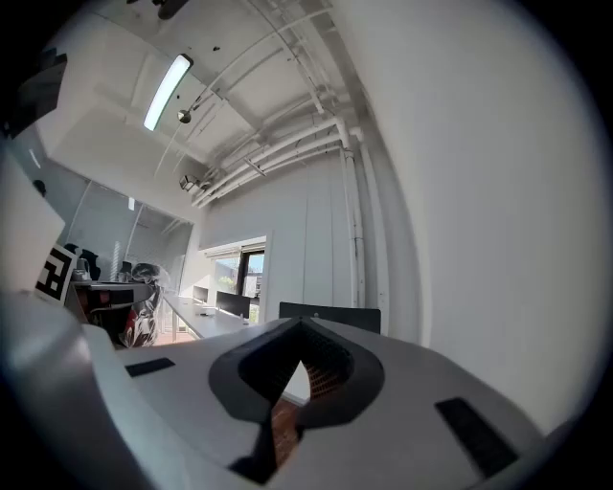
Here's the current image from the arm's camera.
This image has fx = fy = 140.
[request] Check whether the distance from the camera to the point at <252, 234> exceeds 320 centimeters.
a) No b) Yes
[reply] a) No
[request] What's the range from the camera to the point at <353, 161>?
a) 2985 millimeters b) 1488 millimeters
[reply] b) 1488 millimeters
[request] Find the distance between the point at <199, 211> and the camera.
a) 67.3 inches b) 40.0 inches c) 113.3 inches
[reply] c) 113.3 inches
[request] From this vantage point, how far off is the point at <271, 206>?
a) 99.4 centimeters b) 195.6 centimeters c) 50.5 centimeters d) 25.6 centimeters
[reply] b) 195.6 centimeters
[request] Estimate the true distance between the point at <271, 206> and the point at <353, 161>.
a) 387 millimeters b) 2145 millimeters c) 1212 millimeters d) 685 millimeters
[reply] c) 1212 millimeters
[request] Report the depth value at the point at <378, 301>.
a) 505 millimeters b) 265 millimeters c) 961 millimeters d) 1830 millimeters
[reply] c) 961 millimeters
